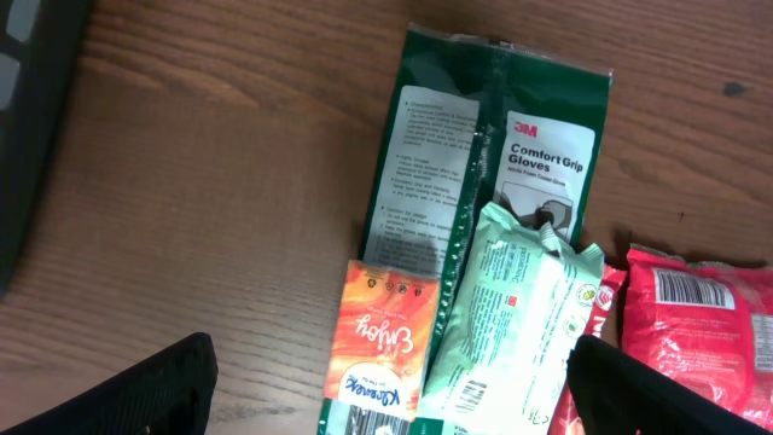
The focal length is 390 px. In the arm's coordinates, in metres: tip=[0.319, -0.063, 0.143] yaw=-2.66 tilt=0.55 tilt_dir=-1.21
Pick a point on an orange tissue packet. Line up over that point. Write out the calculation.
Orange tissue packet: at (384, 325)
Where the gripper would land: (372, 302)
Error right in the picture ≈ 0.006 m
Error up in the picture ≈ -0.012 m
Picture right, in the arm's axes = (cos(yaw), sin(yaw)) = (cos(-2.66), sin(-2.66)) = (-0.886, -0.463)
Picture up, in the arm's axes = (-sin(yaw), cos(yaw)) = (0.463, -0.886)
Move = error right × picture right + error up × picture up = 0.006 × (-0.886, -0.463) + (-0.012) × (0.463, -0.886) = (-0.011, 0.008) m
New position = tip + move = (0.319, -0.063) + (-0.011, 0.008) = (0.308, -0.055) m
Length of the move = √((-0.011)² + 0.008²) = 0.014 m
Lined up to begin with (within 0.02 m)? 0.014 < 0.02, so yes
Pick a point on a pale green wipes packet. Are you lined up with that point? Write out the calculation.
Pale green wipes packet: at (529, 283)
Where the gripper would land: (372, 302)
Error right in the picture ≈ 0.084 m
Error up in the picture ≈ 0.010 m
Picture right, in the arm's axes = (cos(yaw), sin(yaw)) = (cos(-2.66), sin(-2.66)) = (-0.886, -0.463)
Picture up, in the arm's axes = (-sin(yaw), cos(yaw)) = (0.463, -0.886)
Move = error right × picture right + error up × picture up = 0.084 × (-0.886, -0.463) + 0.010 × (0.463, -0.886) = (-0.070, -0.048) m
New position = tip + move = (0.319, -0.063) + (-0.070, -0.048) = (0.249, -0.111) m
Length of the move = √((-0.070)² + (-0.048)²) = 0.085 m
Lined up (within 0.02 m)? 0.085 ≥ 0.02, so no
